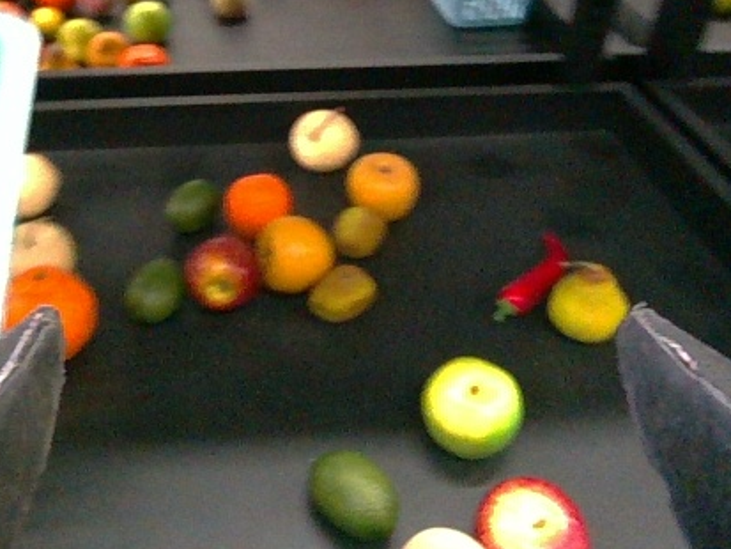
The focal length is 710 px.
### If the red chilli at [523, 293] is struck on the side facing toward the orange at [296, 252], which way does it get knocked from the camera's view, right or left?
right

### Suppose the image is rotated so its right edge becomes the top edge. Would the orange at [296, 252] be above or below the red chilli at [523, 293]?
below

